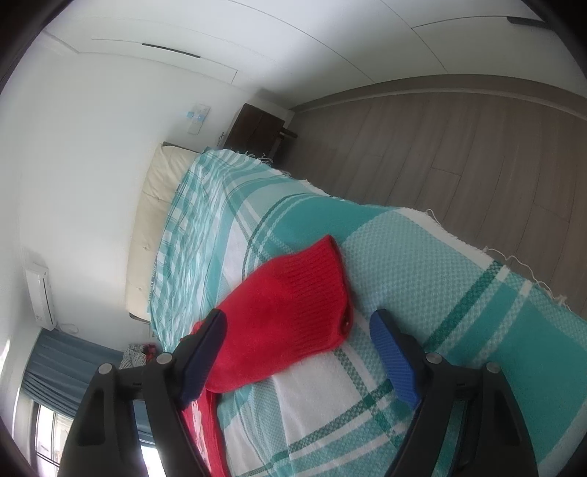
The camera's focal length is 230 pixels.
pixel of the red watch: Not visible
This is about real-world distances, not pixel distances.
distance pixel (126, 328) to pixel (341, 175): 105.9 inches
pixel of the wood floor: (477, 147)
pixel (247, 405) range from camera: 8.5 inches
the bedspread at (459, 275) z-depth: 3.5 inches
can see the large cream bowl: False
